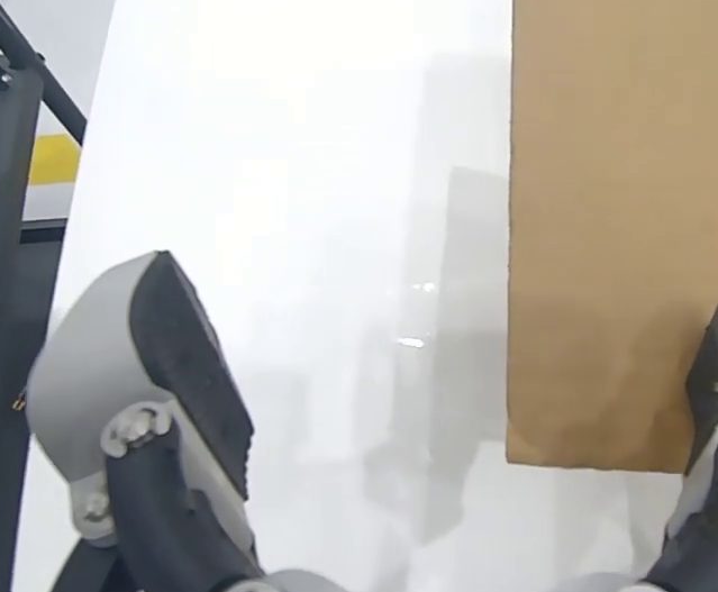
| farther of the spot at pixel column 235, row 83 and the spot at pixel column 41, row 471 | The spot at pixel column 235, row 83. |
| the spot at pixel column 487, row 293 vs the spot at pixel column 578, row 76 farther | The spot at pixel column 487, row 293. |
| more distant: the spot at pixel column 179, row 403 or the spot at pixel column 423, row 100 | The spot at pixel column 423, row 100. |
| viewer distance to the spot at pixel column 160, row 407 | 8.7 centimeters. |
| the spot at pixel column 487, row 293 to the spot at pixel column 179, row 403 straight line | 19.9 centimeters. |
